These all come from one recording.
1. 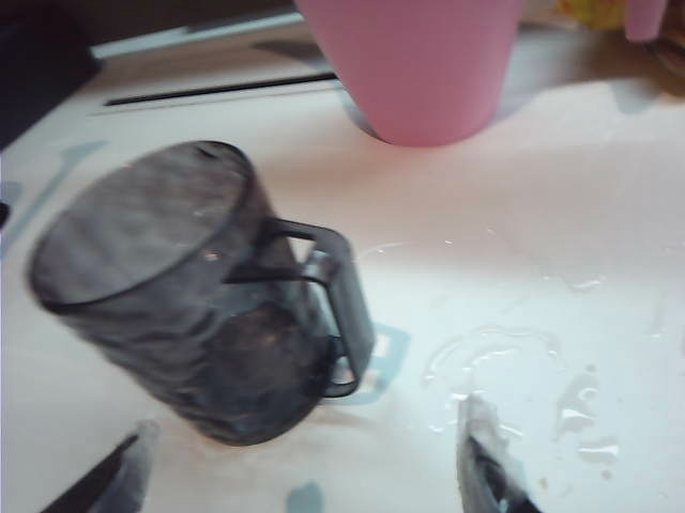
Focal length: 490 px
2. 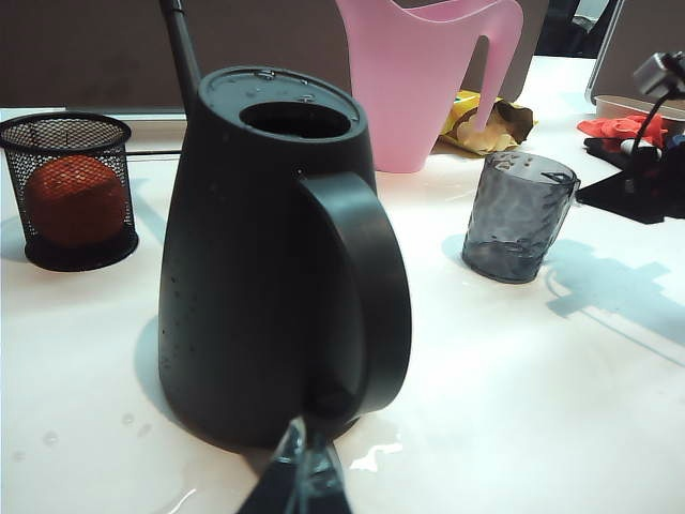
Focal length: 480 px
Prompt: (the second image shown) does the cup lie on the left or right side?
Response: right

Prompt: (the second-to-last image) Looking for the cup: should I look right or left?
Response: left

